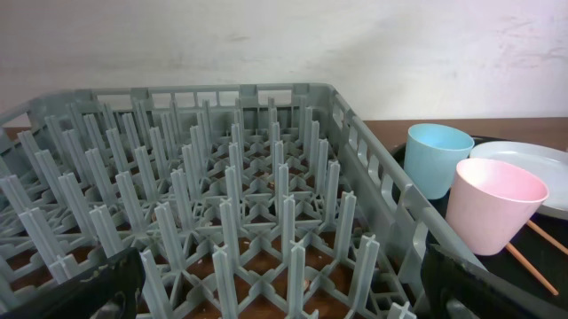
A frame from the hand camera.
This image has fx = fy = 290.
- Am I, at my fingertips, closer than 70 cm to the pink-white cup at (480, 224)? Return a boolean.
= true
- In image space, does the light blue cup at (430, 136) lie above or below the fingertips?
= above
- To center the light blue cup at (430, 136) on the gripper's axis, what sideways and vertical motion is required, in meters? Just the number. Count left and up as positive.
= [-0.199, -0.071]
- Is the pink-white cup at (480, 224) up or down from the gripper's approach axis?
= down
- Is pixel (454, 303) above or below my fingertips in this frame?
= below
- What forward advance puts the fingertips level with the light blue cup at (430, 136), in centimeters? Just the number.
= 29.6
